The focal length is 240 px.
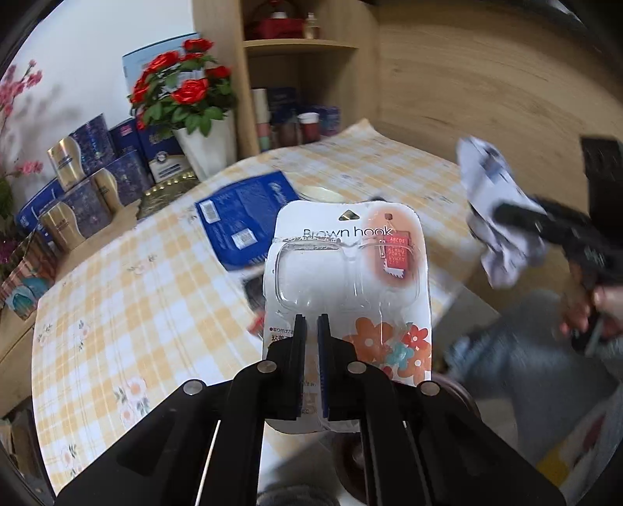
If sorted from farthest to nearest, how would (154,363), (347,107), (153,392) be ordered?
(347,107)
(154,363)
(153,392)

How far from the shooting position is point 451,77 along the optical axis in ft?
1.61

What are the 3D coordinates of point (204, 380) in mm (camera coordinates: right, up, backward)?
(-117, -134, -223)

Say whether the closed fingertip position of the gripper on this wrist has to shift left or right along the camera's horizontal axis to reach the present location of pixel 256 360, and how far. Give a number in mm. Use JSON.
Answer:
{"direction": "left", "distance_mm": 58}

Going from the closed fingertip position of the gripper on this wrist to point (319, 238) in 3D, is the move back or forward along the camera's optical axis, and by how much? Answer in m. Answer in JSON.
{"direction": "forward", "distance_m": 0.020}

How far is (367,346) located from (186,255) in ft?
1.13

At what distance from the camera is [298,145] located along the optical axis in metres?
0.69

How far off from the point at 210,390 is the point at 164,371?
232mm

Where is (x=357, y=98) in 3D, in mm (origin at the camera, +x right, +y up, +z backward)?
(172, 574, -710)

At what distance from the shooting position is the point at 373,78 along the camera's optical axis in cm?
67.1

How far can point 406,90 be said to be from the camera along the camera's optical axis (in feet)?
2.12

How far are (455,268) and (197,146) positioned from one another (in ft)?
2.05

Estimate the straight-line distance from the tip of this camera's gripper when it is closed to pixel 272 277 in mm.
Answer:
35

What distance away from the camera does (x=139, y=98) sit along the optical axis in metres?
0.35

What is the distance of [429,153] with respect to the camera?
0.65 m

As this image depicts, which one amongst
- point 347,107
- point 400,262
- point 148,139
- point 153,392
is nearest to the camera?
point 400,262

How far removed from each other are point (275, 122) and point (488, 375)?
1.06 m

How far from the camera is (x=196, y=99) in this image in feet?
1.24

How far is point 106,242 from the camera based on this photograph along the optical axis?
1.577 ft

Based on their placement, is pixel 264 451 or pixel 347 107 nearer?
pixel 264 451

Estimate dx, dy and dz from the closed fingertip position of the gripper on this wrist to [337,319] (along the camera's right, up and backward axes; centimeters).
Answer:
(1.6, 0.1, 0.0)

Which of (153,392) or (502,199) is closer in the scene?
(502,199)

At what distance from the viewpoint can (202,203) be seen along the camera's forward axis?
33.0 centimetres

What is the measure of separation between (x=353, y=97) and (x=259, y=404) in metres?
0.92

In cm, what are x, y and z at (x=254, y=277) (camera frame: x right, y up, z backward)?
(-7.1, -2.4, -30.1)

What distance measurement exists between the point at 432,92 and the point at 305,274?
81.9 centimetres
